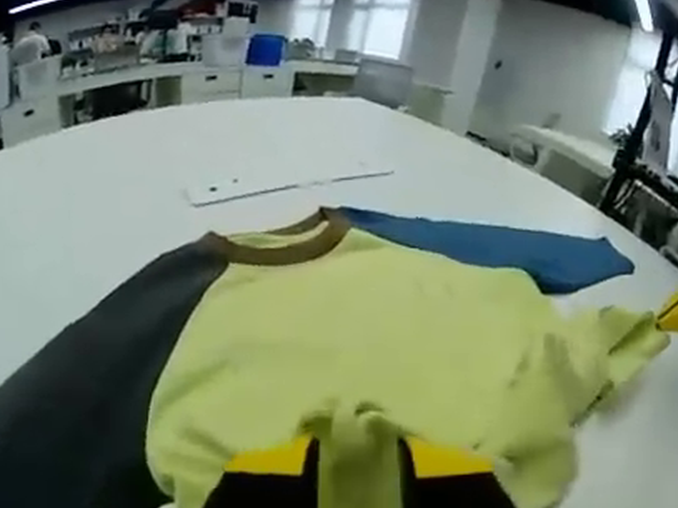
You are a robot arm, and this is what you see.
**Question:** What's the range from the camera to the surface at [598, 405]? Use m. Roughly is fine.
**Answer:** 0.2 metres.

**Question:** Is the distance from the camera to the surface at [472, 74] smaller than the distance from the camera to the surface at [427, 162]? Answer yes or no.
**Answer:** No.

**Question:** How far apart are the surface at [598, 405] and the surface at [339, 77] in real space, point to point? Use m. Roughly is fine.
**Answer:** 3.3 metres.

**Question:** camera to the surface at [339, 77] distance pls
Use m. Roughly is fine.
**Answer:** 3.0 metres.

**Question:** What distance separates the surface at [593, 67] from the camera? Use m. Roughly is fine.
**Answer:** 3.4 metres.

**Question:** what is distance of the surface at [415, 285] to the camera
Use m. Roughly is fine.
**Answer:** 0.3 metres.

